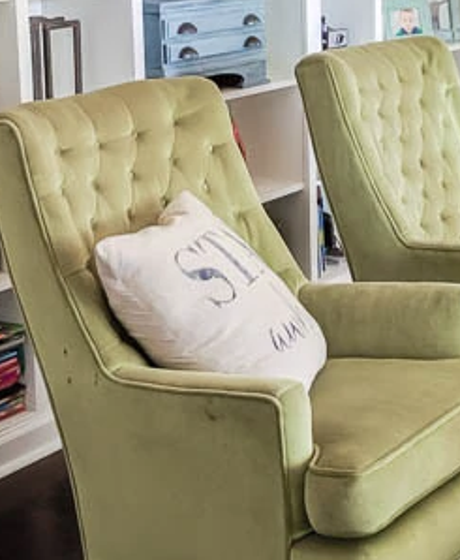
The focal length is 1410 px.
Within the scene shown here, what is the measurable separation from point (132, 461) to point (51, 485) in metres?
1.01

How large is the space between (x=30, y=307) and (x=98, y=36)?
1384 millimetres

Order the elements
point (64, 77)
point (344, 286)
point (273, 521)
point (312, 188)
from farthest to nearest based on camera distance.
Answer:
point (312, 188) → point (64, 77) → point (344, 286) → point (273, 521)

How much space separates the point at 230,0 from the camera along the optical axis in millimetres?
3992

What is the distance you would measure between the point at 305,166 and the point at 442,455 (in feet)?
6.96

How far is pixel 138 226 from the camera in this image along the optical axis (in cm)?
265

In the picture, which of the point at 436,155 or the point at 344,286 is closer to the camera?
the point at 344,286

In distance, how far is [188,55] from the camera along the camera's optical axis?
3.86 m

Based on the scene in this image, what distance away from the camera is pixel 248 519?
231 centimetres

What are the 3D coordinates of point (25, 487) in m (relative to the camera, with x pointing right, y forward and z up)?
(-0.48, 3.40, -0.49)

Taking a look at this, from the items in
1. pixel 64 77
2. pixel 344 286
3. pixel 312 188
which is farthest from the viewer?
pixel 312 188

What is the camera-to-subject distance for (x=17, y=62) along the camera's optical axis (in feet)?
10.9

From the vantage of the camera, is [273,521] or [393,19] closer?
[273,521]

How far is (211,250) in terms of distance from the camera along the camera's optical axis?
8.33 feet

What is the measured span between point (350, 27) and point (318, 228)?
767 millimetres

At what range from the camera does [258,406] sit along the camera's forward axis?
2.23m

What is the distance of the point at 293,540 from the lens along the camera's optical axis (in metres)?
2.28

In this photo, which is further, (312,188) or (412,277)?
(312,188)

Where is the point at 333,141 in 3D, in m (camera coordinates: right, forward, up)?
(0.24, 3.24, 0.32)

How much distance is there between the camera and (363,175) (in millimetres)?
3230

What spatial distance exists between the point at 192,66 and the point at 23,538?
1.41 metres

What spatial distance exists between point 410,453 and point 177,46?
6.07ft

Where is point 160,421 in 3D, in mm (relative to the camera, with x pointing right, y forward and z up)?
(-114, 2367, -234)
